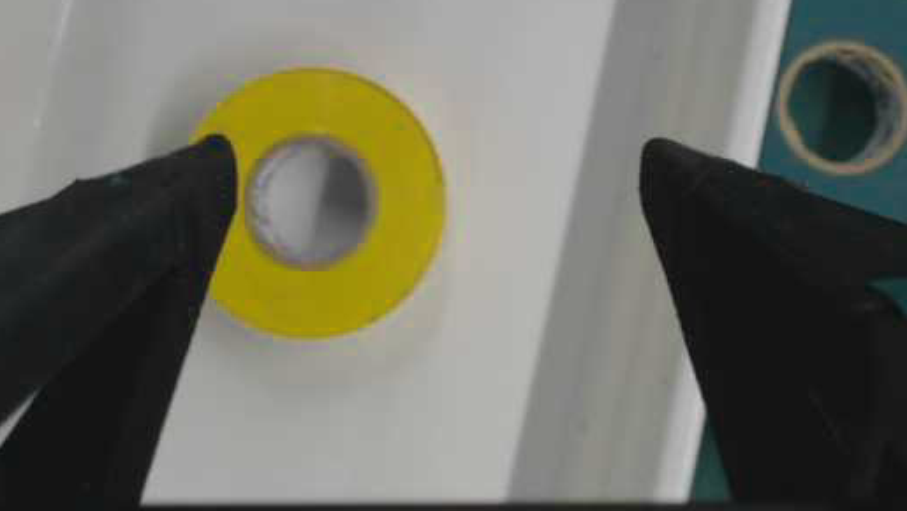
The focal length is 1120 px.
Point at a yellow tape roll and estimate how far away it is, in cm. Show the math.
Pixel: (287, 298)
Opposite edges: (310, 70), (337, 333)
Apparent size = √((337 − 310)² + (333 − 70)²) = 264 px
Physical size ≈ 7.2 cm
Distance from the camera = focal length × physical size / apparent size = 1120 × 7.2 / 264 = 30.5 cm
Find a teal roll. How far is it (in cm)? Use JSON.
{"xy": [902, 51], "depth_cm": 31.2}
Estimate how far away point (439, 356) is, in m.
0.323
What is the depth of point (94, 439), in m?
0.128
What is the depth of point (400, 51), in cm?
33.2
